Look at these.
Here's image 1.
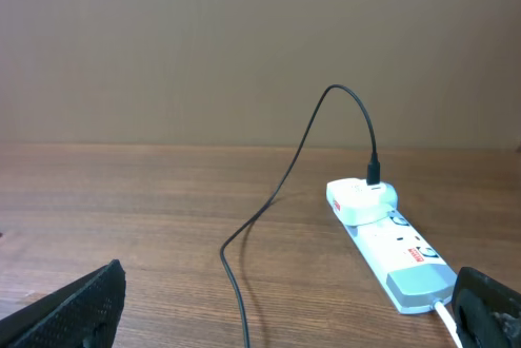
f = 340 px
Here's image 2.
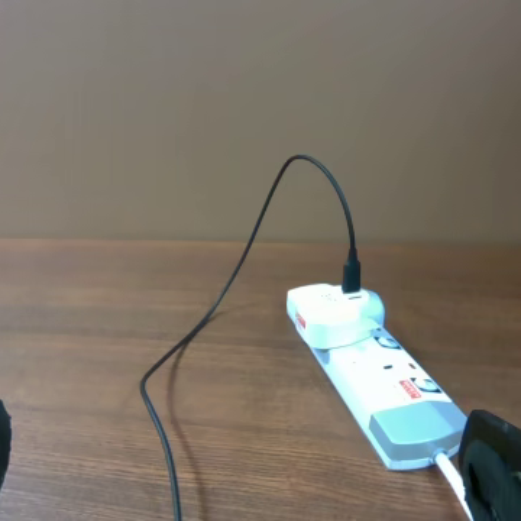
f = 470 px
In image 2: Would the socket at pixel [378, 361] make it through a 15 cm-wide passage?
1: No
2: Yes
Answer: 2
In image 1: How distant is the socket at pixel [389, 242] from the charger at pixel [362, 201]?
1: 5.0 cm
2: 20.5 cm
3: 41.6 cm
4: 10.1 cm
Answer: 1
